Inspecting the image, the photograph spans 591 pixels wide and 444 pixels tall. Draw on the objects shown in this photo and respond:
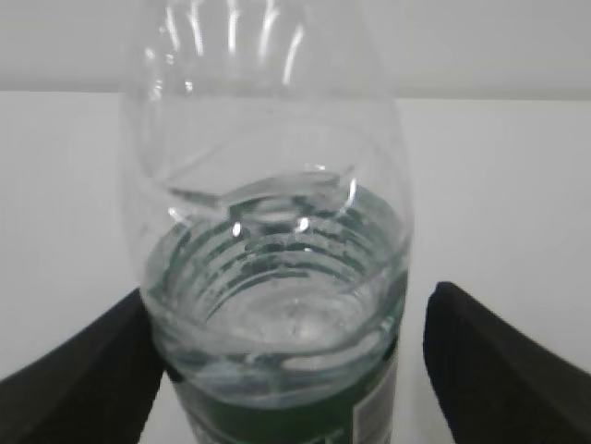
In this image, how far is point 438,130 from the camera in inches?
12.72

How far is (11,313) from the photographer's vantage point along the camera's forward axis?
226 millimetres

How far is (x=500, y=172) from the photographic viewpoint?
0.279m

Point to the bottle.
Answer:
[269,278]

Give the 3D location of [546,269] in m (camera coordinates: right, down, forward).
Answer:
(0.118, 0.030, 0.217)

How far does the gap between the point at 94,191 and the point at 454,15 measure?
0.288 meters

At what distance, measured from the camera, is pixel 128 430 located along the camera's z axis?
0.096 m

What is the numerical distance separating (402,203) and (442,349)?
16.2cm

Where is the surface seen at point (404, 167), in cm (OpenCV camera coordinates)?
(6.9, -2.5, 29.3)

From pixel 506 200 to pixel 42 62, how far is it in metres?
0.433

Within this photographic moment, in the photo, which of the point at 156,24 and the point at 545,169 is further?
the point at 156,24

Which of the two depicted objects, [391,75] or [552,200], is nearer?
[552,200]

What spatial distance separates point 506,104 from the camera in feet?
1.131

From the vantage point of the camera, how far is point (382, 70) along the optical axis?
1.234 feet

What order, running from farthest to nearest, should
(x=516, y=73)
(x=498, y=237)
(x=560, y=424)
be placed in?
(x=516, y=73) → (x=498, y=237) → (x=560, y=424)

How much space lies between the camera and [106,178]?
1.034 ft

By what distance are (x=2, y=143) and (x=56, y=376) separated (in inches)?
14.24

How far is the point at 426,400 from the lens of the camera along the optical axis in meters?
0.172
